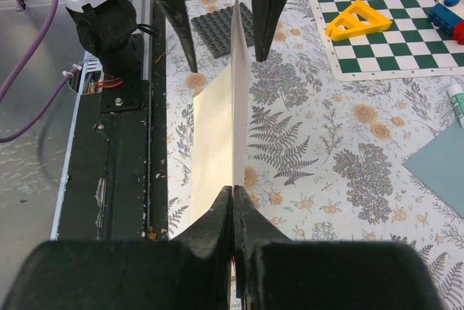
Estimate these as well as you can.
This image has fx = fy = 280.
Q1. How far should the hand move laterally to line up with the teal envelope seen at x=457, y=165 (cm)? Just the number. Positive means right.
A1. 33.9

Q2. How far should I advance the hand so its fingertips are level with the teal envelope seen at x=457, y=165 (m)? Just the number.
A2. 0.180

